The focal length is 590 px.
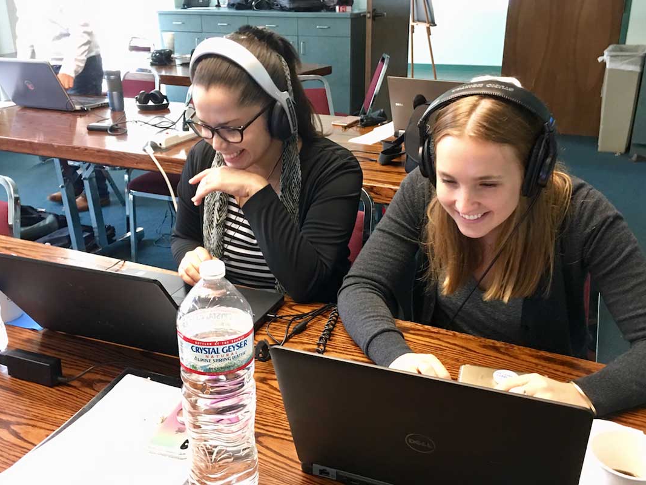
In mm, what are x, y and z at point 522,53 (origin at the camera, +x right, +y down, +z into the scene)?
(1842, -1750, 5413)

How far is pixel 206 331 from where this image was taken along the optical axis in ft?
2.70

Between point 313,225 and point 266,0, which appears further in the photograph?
point 266,0

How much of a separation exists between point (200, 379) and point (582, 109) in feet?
17.4

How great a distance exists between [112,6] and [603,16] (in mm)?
4539

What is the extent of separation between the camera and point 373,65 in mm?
4924

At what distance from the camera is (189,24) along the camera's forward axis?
18.6 ft

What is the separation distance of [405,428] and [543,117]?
567mm

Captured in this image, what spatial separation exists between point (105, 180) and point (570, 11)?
4106 millimetres

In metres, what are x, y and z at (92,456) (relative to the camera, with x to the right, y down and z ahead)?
(-0.30, 0.28, 0.77)

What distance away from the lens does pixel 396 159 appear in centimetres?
214

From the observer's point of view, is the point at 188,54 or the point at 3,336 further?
the point at 188,54

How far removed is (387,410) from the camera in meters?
0.62

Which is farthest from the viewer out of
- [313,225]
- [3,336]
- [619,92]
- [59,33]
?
[619,92]

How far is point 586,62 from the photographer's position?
5151 millimetres

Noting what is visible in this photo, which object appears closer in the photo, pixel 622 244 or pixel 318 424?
pixel 318 424

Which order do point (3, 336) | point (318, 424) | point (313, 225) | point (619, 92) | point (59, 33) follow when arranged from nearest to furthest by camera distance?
point (318, 424) → point (3, 336) → point (313, 225) → point (59, 33) → point (619, 92)

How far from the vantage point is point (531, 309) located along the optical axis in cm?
112

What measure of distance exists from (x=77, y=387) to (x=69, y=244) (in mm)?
2168

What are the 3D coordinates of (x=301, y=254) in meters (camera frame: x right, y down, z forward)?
(-0.05, 0.03, 1.27)

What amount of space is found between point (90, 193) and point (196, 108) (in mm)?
1772

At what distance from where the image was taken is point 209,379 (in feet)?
2.62

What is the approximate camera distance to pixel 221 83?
122 cm
